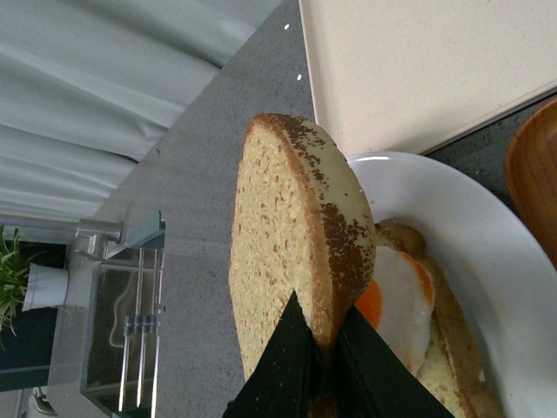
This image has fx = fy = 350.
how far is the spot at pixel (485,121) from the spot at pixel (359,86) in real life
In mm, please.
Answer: 112 millimetres
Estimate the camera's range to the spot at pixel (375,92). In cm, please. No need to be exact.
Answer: 25 centimetres
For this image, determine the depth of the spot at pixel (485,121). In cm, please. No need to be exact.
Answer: 18 centimetres
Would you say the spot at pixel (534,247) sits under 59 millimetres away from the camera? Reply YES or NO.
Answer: NO
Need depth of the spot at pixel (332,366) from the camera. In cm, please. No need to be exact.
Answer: 8 centimetres
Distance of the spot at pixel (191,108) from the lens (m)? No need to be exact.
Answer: 0.57 metres
